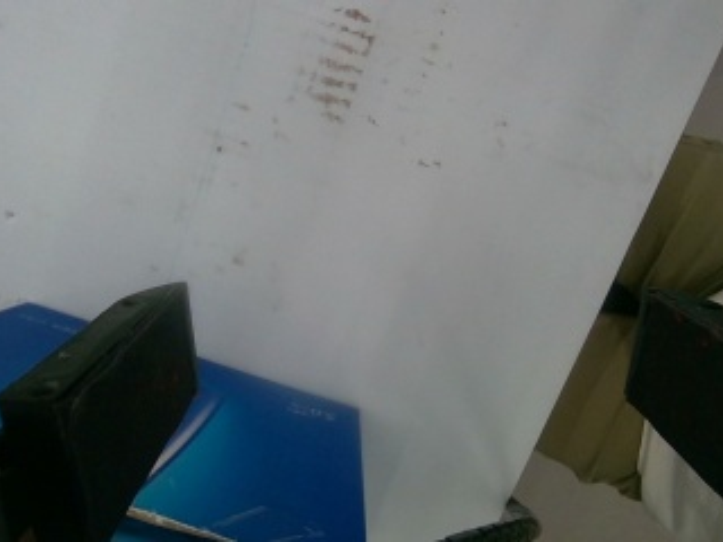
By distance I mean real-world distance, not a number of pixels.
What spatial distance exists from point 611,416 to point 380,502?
0.862ft

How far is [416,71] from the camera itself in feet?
1.064

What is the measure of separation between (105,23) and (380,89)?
18.1cm

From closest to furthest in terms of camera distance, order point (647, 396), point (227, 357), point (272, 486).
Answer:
point (647, 396) < point (272, 486) < point (227, 357)

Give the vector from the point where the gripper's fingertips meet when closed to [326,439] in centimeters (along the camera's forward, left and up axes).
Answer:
(18.6, 3.2, -9.6)

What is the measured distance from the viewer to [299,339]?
35.0cm

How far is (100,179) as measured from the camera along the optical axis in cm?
32.5

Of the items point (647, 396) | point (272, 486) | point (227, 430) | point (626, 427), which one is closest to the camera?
point (647, 396)

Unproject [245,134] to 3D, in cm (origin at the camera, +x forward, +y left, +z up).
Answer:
(32.5, 7.7, 9.1)

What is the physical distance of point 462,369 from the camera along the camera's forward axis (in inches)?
14.16

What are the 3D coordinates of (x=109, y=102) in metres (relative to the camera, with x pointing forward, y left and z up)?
(0.317, 0.165, 0.110)

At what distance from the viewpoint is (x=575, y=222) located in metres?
0.345

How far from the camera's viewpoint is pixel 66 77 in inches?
12.32

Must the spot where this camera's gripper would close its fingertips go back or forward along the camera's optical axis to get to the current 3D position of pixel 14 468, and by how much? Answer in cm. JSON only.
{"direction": "back", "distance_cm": 5.3}

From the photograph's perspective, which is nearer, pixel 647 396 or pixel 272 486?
pixel 647 396

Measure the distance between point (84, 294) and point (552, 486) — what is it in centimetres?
99.1

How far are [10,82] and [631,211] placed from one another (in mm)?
425

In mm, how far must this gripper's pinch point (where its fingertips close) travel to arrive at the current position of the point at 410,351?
249

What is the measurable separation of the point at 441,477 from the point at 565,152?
0.255 meters

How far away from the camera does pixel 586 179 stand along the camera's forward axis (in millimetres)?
339

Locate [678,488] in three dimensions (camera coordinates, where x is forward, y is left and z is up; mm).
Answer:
(425, -277, -190)

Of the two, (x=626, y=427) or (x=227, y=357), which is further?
(x=626, y=427)

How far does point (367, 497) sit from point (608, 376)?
0.910 ft

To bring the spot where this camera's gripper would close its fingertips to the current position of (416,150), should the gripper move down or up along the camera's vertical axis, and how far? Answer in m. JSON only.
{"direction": "up", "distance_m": 0.089}

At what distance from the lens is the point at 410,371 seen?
35.8 cm

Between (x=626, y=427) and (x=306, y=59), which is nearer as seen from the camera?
(x=306, y=59)

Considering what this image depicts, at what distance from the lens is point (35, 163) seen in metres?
0.320
